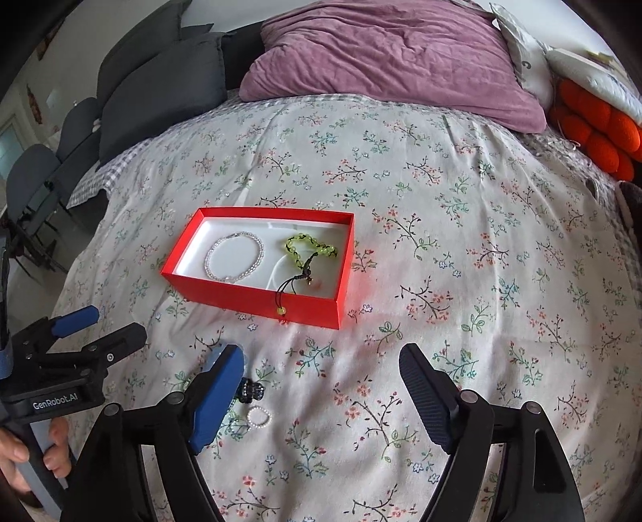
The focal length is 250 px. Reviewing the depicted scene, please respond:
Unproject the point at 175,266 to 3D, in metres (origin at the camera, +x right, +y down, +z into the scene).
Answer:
(-0.154, -0.018, 0.227)

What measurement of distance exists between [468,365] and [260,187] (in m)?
0.338

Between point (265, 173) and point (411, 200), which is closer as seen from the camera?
point (411, 200)

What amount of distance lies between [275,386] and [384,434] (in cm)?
10.2

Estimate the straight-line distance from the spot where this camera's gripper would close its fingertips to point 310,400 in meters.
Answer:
0.087

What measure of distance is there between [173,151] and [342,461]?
0.635 m

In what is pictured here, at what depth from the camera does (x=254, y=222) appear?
0.818ft

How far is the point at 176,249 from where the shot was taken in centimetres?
22.6

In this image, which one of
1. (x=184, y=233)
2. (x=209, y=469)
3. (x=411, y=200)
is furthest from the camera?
(x=411, y=200)

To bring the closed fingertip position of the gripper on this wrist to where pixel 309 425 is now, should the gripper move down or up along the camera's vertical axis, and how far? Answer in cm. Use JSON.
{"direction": "down", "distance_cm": 8.1}

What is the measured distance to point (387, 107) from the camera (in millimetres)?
386

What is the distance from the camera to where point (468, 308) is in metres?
0.208

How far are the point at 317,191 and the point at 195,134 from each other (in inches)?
15.12

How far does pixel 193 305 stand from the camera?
9.96 inches

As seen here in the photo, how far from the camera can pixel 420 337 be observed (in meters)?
0.200

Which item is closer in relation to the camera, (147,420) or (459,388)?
(147,420)

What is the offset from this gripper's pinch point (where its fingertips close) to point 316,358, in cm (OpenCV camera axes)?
(-0.6, 2.9, 7.8)

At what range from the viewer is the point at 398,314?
0.723 feet

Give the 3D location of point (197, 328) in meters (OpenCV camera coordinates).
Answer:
(-0.131, 0.048, 0.234)

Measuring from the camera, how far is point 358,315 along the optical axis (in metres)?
0.226

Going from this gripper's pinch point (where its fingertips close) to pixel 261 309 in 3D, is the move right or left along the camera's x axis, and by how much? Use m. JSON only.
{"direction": "left", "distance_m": 0.057}

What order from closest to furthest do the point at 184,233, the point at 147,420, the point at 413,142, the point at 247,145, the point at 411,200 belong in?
the point at 147,420
the point at 184,233
the point at 411,200
the point at 413,142
the point at 247,145

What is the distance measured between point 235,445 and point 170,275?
0.169 metres

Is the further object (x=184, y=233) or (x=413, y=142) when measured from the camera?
(x=413, y=142)

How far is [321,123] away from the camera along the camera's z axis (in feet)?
1.176

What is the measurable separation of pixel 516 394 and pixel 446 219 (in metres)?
0.210

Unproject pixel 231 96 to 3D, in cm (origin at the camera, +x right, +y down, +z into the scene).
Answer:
(-31.8, -65.4, 64.5)
